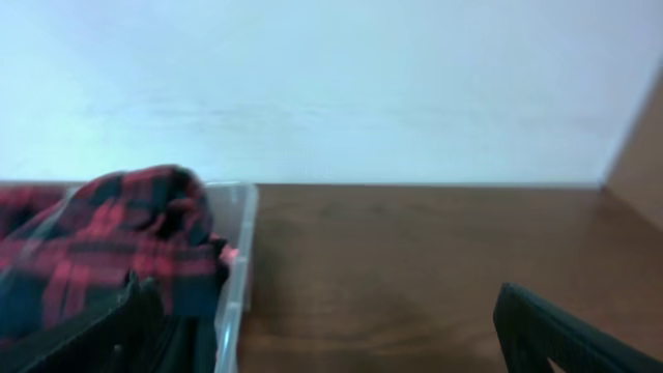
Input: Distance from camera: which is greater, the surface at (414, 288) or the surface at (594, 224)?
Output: The surface at (594, 224)
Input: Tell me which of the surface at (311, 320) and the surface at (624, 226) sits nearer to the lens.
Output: The surface at (311, 320)
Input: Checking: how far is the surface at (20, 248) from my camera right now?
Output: 25.5 cm
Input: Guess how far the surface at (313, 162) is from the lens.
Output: 63.2 cm
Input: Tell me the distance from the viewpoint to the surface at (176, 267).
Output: 26.2 cm
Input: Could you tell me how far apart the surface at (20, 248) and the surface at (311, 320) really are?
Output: 28.2 cm
